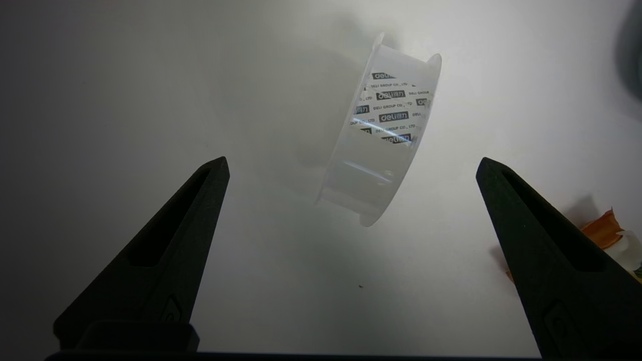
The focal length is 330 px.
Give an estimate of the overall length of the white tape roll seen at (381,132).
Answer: Roughly 8.4 centimetres
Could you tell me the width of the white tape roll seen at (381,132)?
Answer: Roughly 3.5 centimetres
